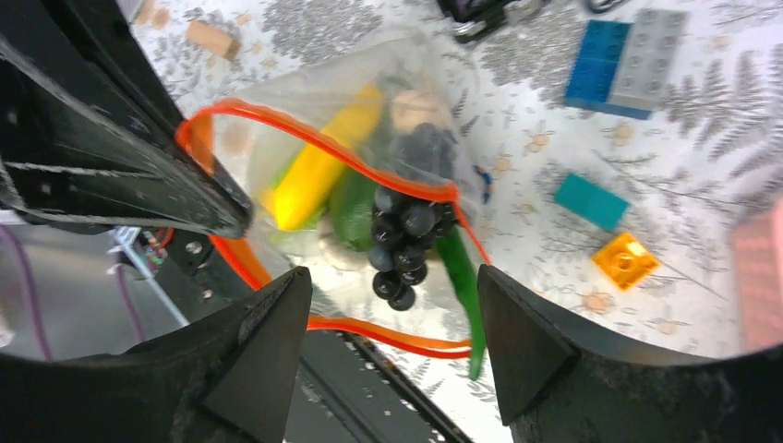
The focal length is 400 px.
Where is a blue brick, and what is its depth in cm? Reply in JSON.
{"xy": [583, 197], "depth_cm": 30.3}
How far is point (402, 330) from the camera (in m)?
0.358
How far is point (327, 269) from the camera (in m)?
0.391
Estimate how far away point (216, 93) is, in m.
0.466
